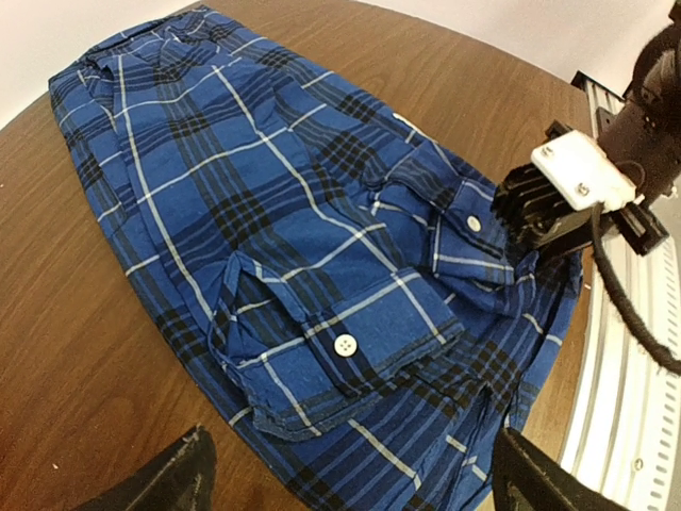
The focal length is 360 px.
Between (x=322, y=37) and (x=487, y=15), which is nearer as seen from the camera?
(x=322, y=37)

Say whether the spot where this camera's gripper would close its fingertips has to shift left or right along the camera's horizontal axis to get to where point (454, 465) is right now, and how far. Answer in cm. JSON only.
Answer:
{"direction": "right", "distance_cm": 5.8}

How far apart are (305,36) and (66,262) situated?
16.00 inches

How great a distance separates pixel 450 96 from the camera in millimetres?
377

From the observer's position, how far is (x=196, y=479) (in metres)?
0.08

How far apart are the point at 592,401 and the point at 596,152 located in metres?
0.18

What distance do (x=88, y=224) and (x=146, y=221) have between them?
7.0 cm

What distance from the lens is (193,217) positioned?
9.12 inches

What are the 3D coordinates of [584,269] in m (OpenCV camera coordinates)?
(0.208, 0.003, 0.270)

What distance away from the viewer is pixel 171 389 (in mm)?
192

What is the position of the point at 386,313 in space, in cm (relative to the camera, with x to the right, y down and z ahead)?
(2.2, 2.8, 21.3)

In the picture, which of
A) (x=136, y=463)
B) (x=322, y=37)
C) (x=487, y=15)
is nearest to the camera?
(x=136, y=463)

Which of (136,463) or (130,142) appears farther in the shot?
(130,142)

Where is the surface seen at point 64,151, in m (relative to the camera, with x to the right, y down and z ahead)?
(-0.300, -0.120, 0.281)

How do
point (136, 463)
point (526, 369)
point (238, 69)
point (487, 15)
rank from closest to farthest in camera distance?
1. point (136, 463)
2. point (526, 369)
3. point (238, 69)
4. point (487, 15)

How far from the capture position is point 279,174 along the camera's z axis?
255 millimetres

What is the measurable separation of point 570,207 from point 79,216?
0.35 metres

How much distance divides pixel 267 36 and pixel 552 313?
476 millimetres

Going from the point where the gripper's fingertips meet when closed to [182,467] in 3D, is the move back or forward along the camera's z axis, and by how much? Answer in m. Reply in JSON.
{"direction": "back", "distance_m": 0.020}

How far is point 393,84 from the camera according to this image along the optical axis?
37.3 centimetres

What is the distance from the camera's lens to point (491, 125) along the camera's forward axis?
0.36 metres

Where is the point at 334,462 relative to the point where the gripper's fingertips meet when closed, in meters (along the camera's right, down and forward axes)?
(-0.009, 0.051, 0.078)

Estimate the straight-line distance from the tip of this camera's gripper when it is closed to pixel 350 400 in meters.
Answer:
0.10

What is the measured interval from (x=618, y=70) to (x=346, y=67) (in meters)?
0.49

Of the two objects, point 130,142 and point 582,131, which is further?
point 582,131

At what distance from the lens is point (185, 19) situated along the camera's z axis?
40.2 centimetres

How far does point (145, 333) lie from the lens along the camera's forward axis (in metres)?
0.21
